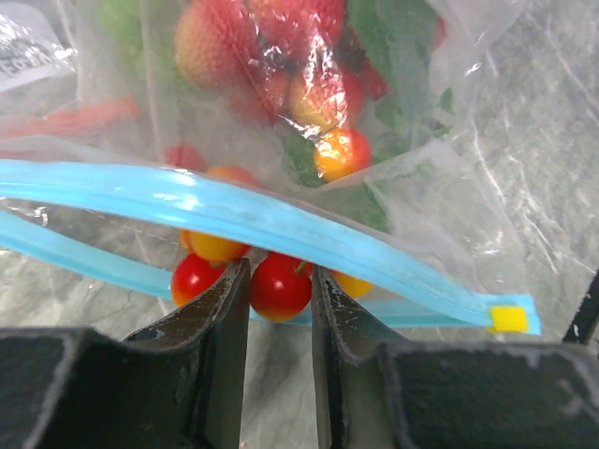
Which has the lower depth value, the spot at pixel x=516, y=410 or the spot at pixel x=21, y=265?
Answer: Of the spot at pixel x=516, y=410 and the spot at pixel x=21, y=265, the lower depth value goes to the spot at pixel x=516, y=410.
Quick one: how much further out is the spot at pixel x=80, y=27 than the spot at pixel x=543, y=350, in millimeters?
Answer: The camera's distance to the spot at pixel x=80, y=27 is greater than its distance to the spot at pixel x=543, y=350 by 163 mm.
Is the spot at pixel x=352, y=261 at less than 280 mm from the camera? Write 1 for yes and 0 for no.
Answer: 1
